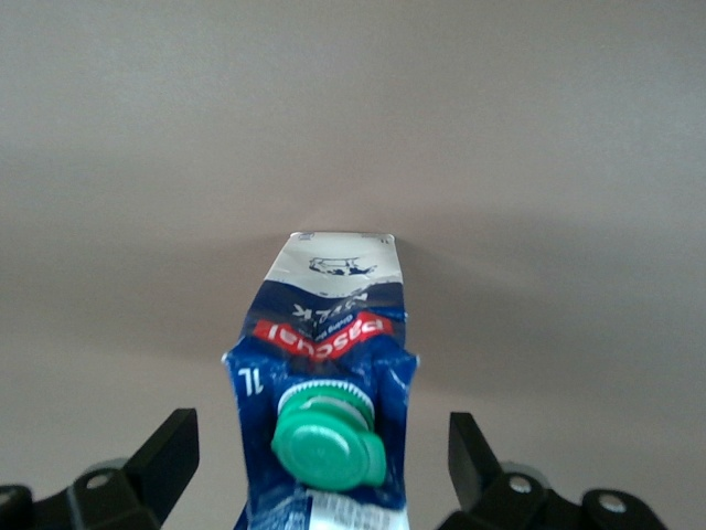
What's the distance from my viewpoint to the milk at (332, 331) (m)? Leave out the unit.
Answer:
0.159
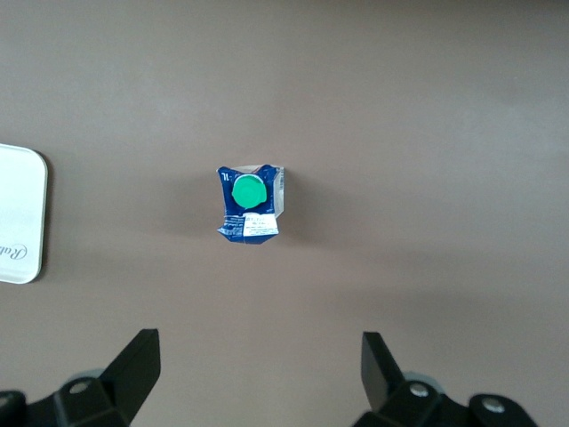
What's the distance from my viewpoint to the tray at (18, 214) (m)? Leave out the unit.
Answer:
0.543
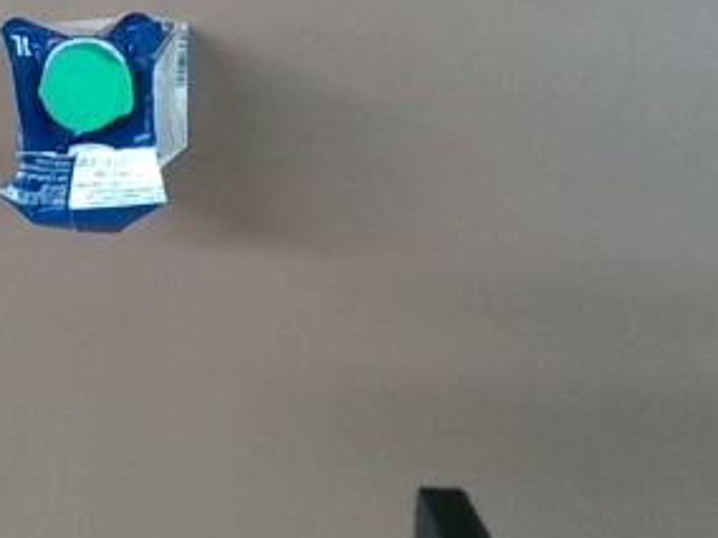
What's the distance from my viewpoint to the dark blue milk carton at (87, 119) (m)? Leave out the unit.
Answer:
0.336
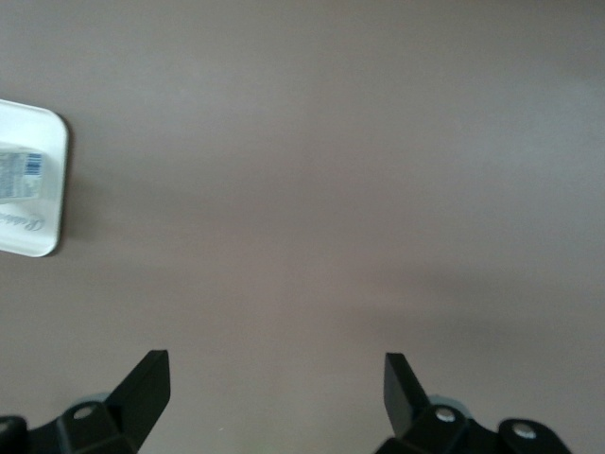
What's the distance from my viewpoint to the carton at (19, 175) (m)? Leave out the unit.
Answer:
0.507
